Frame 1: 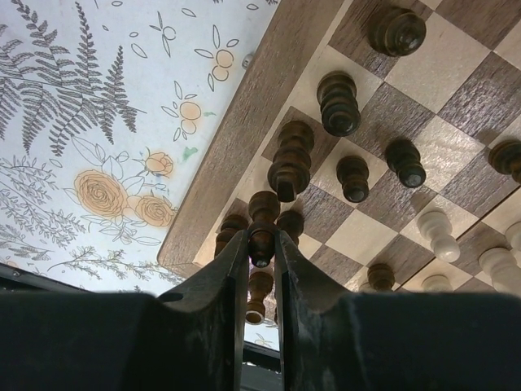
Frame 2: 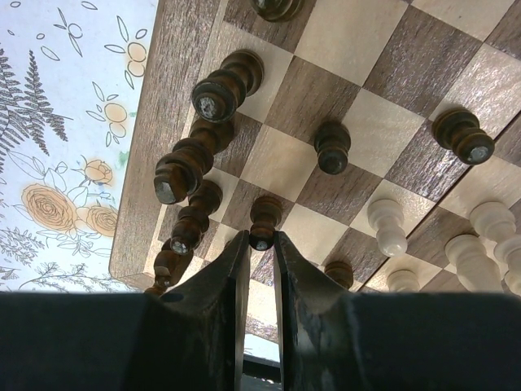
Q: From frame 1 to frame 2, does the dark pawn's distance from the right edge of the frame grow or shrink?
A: Grow.
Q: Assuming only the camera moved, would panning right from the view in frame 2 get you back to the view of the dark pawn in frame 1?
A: No.
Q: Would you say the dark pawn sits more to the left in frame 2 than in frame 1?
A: Yes.
